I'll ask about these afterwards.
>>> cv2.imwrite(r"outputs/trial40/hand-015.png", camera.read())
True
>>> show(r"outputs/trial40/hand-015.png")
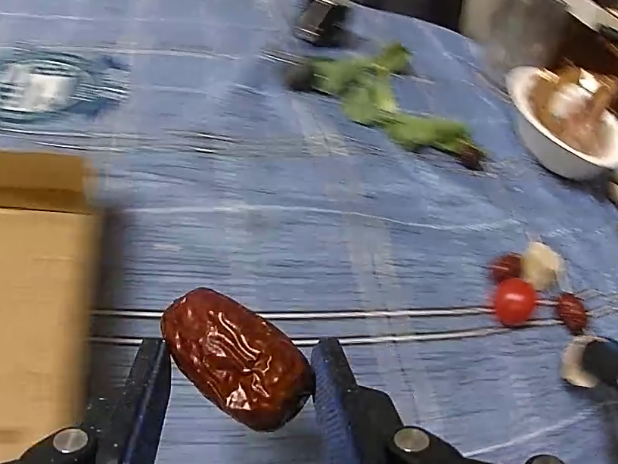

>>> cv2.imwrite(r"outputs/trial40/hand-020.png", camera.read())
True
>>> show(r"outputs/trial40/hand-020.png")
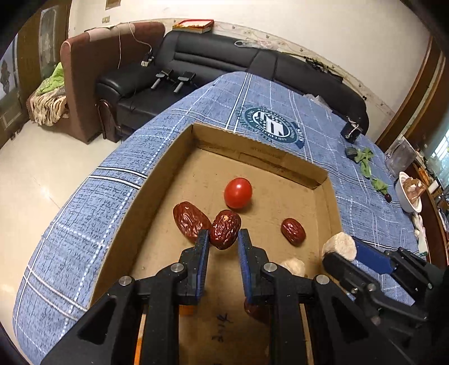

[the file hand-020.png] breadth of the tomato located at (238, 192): 0.03 m.
